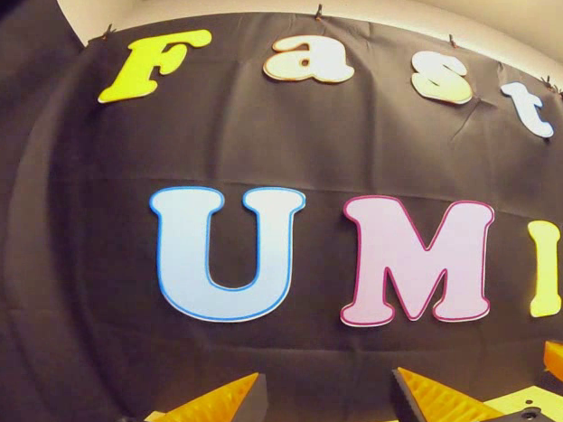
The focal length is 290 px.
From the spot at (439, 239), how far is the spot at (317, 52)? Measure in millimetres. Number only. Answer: 619
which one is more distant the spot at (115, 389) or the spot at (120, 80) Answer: spot at (120, 80)
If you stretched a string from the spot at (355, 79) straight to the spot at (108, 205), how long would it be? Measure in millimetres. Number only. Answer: 680
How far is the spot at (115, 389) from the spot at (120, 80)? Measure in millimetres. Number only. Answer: 923
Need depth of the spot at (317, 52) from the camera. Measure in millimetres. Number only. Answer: 667
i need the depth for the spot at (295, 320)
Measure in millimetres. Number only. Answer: 535
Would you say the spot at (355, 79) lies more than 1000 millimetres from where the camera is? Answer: no
